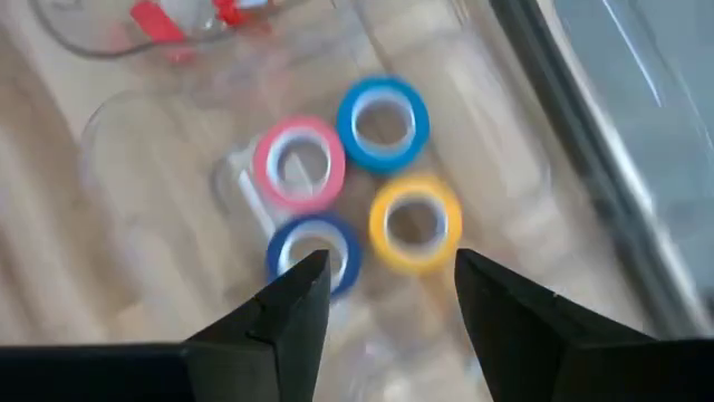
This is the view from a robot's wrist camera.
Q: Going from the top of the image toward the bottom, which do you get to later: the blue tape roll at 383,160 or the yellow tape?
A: the yellow tape
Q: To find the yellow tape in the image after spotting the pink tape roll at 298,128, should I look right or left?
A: right
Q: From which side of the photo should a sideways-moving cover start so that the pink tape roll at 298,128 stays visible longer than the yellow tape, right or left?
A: right
